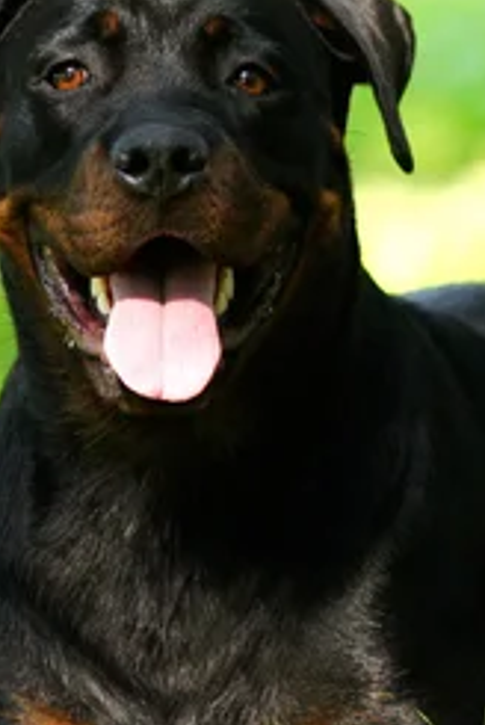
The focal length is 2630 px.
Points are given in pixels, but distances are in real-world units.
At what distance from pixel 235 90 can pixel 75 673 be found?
96cm

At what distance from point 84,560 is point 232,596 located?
0.25 meters

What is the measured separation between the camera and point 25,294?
4252mm

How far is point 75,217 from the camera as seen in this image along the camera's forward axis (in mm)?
3937

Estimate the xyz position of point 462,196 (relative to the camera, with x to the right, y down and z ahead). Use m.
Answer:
(0.90, -0.67, 10.68)

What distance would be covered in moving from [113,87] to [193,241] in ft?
1.22

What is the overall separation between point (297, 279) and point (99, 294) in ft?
1.02

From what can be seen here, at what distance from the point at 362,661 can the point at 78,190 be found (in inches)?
33.9

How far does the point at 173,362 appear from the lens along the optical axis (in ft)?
13.0

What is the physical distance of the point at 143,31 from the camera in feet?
13.7

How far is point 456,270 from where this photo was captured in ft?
29.1

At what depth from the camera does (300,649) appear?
413cm

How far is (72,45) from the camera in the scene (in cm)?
418

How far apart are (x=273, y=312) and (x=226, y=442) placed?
0.26 meters

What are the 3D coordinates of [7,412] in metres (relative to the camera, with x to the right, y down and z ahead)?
(-0.40, 0.09, 4.50)

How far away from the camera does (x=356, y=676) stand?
161 inches

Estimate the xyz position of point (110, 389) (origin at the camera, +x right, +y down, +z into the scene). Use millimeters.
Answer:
(-201, 41, 4025)

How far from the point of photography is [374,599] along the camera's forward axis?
4159 mm
